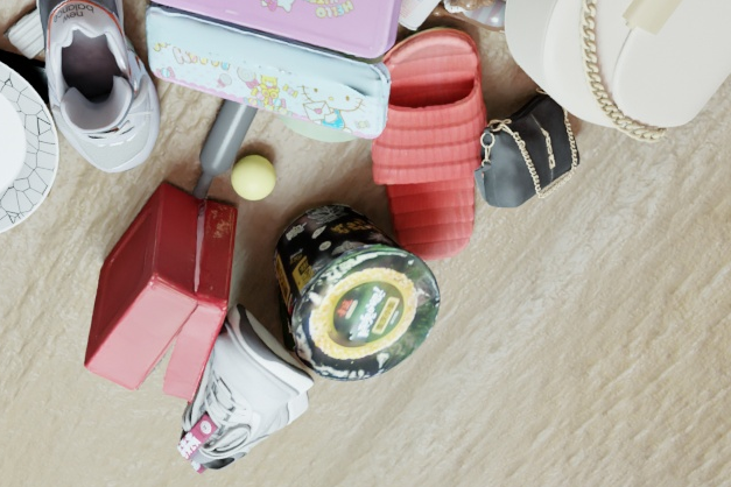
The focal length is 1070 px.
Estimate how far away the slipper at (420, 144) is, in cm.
93.5
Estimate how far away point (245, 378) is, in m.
0.92
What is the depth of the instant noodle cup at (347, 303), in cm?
96.2
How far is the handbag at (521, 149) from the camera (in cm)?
91.1
